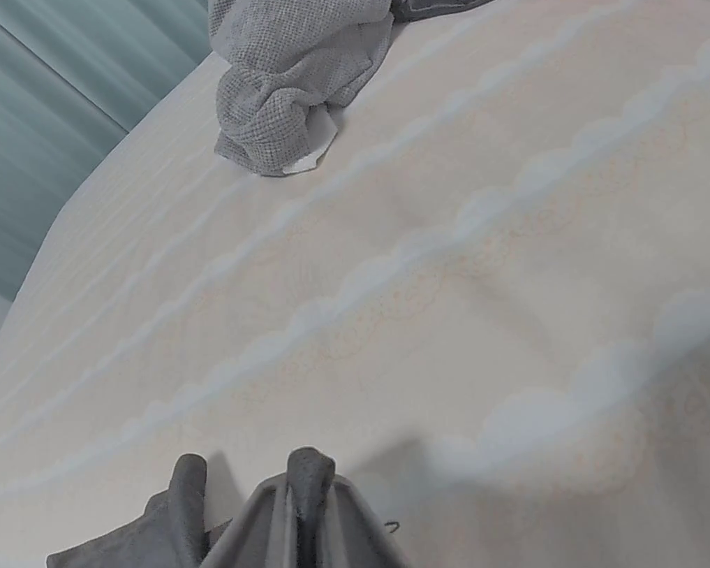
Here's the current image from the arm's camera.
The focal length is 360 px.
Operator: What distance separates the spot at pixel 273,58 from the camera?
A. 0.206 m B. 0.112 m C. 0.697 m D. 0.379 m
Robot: A
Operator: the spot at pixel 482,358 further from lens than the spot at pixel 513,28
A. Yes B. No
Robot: B
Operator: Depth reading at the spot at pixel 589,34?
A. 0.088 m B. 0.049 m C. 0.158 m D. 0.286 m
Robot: C
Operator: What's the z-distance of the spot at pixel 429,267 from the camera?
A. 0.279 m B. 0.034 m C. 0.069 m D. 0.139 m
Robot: D
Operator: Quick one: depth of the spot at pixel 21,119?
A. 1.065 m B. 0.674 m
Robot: A
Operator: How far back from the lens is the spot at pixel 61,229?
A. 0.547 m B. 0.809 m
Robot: B
